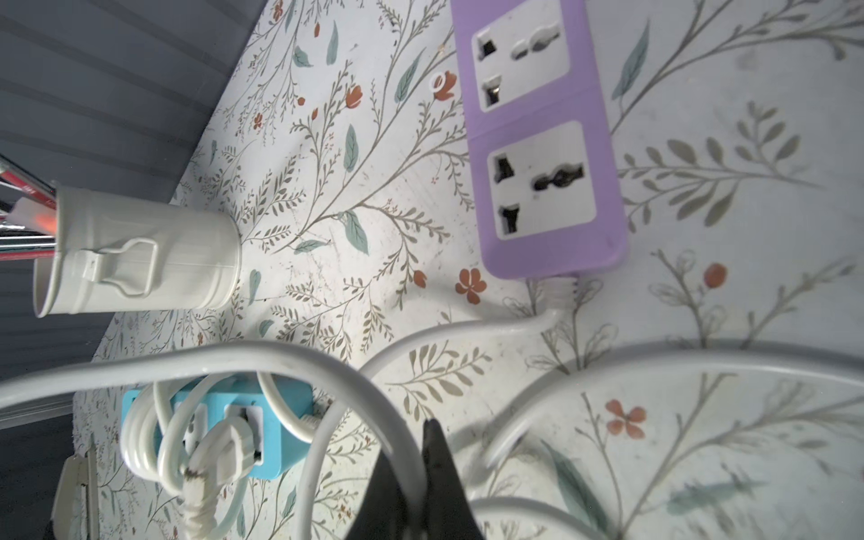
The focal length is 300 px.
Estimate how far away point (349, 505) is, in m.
0.19
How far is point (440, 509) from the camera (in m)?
0.06
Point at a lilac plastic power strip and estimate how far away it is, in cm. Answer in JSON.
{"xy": [533, 115], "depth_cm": 11.2}
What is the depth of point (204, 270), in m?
0.26
